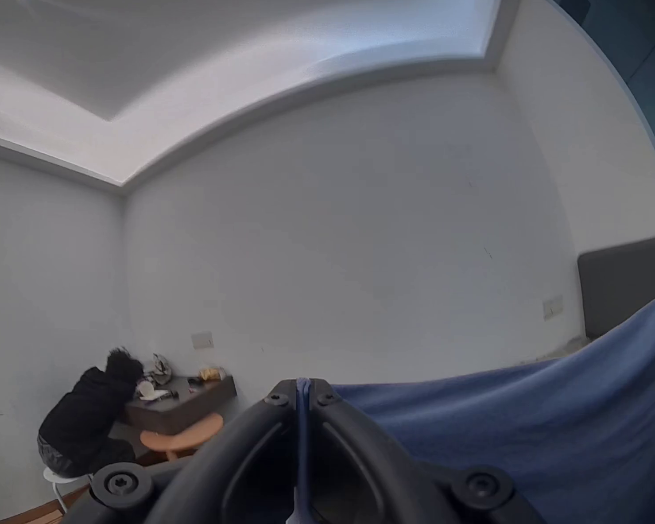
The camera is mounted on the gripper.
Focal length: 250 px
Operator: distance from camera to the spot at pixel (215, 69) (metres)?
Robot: Maybe 1.30 m.
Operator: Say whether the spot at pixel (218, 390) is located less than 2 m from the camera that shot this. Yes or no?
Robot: Yes.
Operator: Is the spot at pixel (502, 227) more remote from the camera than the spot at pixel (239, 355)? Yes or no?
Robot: No.
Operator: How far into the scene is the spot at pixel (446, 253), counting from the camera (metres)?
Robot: 1.26 m, roughly.
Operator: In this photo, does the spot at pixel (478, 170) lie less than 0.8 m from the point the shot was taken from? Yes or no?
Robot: No.
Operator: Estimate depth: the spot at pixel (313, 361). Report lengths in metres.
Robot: Its depth is about 1.33 m.
